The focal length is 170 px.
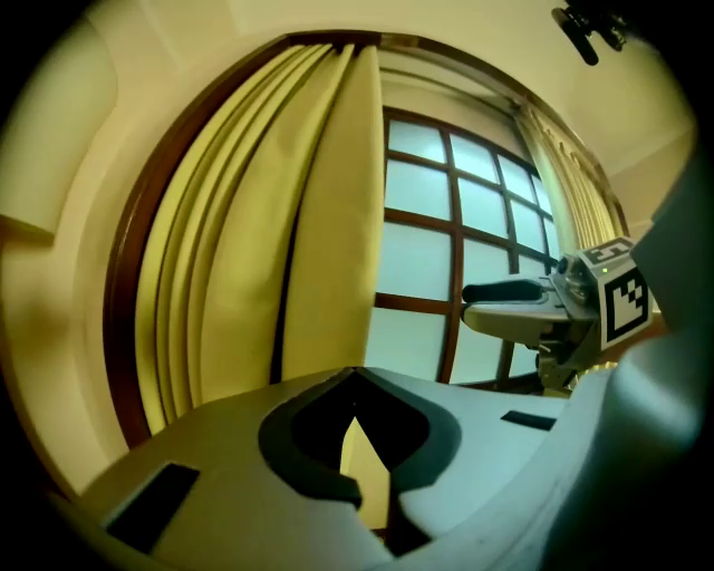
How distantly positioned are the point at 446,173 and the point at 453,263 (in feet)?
1.167

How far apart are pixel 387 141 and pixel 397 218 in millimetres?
343

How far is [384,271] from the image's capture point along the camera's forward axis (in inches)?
18.73

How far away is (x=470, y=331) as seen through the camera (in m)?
0.472

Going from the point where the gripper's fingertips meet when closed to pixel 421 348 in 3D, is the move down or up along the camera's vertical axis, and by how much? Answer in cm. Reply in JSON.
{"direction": "down", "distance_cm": 14.3}

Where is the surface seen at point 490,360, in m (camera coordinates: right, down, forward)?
(0.473, 0.276, 0.464)

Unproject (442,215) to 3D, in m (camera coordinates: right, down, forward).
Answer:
(0.290, -0.222, 0.502)

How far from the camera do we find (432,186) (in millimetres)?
513

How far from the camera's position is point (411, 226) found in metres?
0.492

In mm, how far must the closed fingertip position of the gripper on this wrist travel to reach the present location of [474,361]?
569

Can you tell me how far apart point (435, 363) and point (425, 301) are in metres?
0.194

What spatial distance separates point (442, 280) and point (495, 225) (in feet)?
1.131

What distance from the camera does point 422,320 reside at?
0.466 meters

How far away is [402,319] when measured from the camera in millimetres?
464

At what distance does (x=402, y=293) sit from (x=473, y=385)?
1.357ft

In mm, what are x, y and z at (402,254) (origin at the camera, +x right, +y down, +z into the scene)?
(139, -81, 483)

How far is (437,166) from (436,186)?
102 millimetres

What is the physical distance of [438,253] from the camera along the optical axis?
1.602ft

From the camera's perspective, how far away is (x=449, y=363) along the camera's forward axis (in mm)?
455

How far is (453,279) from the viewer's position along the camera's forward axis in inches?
18.94

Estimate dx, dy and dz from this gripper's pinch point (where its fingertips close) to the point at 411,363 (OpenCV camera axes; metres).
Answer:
(0.156, 0.185, 0.343)
